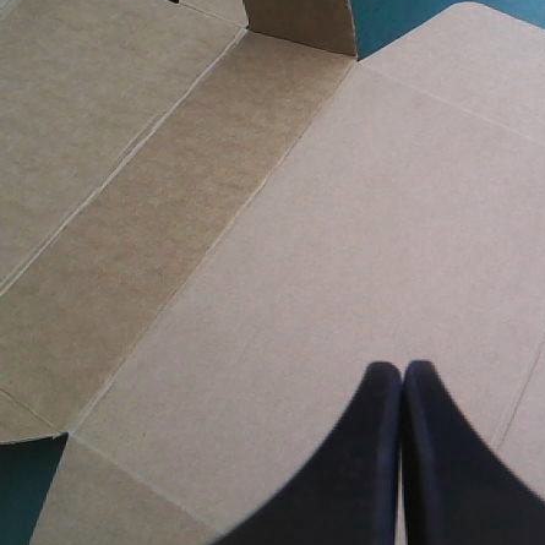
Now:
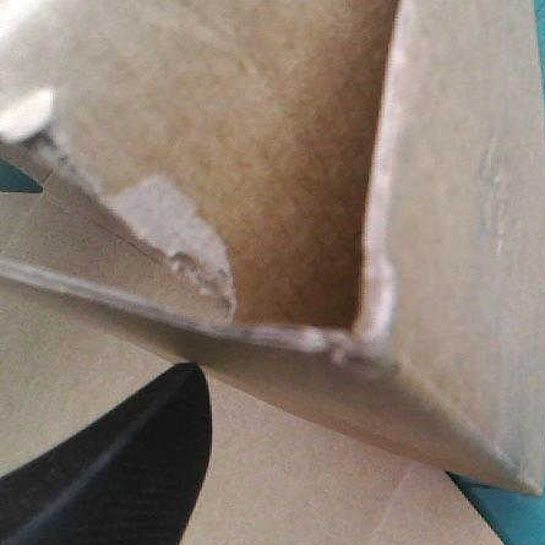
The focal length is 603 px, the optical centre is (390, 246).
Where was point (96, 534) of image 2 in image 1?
on the gripper
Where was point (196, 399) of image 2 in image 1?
on the gripper
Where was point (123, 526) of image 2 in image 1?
on the gripper
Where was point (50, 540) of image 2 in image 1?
on the gripper
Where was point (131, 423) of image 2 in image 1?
on the gripper
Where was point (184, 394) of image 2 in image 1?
on the gripper
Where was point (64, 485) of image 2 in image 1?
on the gripper
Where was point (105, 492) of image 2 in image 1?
on the gripper
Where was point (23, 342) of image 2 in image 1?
out of view
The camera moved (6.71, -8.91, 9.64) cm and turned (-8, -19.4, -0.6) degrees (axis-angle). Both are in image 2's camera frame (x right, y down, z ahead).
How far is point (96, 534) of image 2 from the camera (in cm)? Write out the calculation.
In image 1: it moves with the camera, so can't triangulate
Depth by eye ~ 8.0 cm
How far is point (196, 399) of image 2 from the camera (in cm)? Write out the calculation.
In image 1: it moves with the camera, so can't triangulate
Depth by eye ~ 11.4 cm
